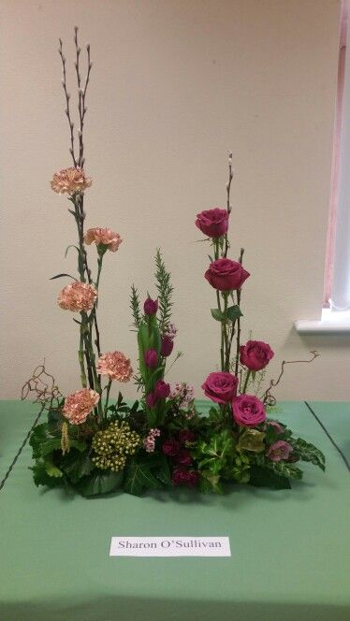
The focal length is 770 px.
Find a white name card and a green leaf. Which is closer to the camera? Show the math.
White name card: pixel (169, 546), depth ≈ 112.4 cm
Green leaf: pixel (99, 483), depth ≈ 124.0 cm
Depths: 112.4 < 124.0
Answer: white name card
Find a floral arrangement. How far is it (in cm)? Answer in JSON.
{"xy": [161, 410], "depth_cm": 128.6}
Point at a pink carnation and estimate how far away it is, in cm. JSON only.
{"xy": [70, 180], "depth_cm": 117.2}
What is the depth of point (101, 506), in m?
1.215
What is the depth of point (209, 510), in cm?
121.0
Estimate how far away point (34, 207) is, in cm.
177.6
